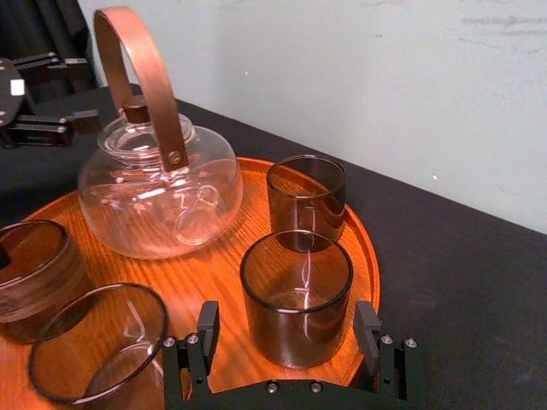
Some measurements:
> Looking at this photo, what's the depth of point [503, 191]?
31.6 centimetres.
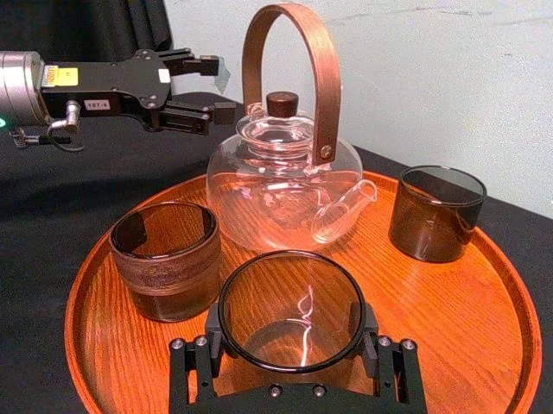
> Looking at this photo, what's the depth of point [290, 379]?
15.0 centimetres.
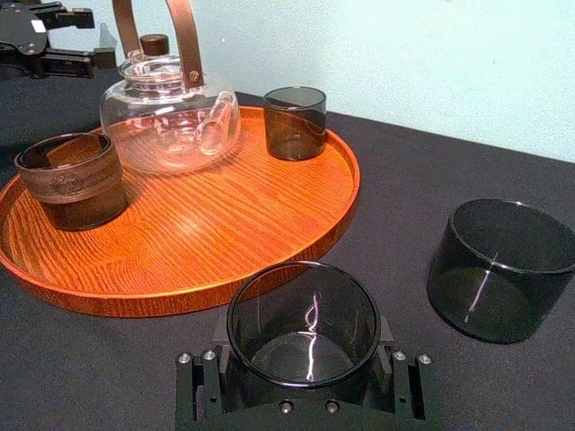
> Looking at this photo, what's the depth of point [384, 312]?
22.4 centimetres.
